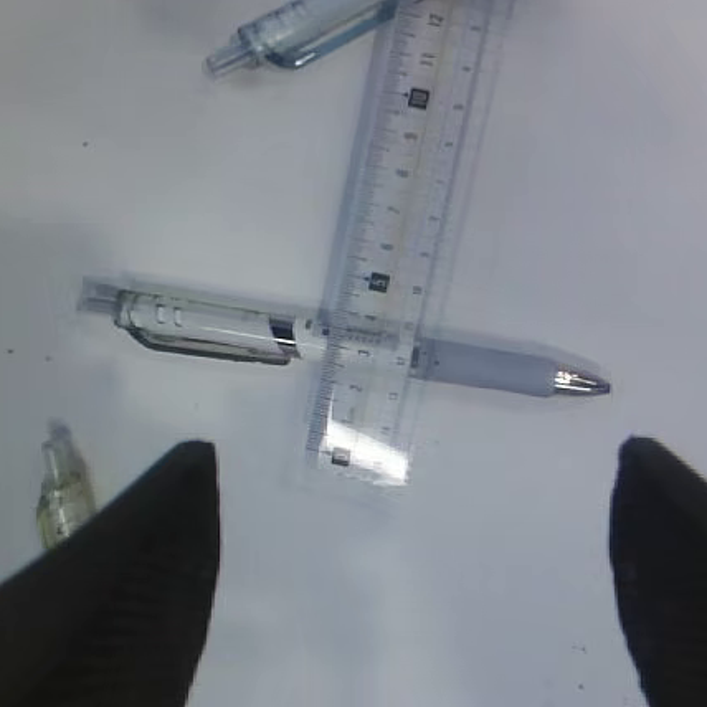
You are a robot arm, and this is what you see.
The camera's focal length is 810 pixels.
(1) Of the two ends of the x-interval covering the pen at (166, 322) and the ruler at (435, 78), which, left or right, is set by the pen at (166, 322)?
Solution: left
(2) From the camera's view, which way should the gripper move to reach the pen at (166, 322): right or left?
Solution: left
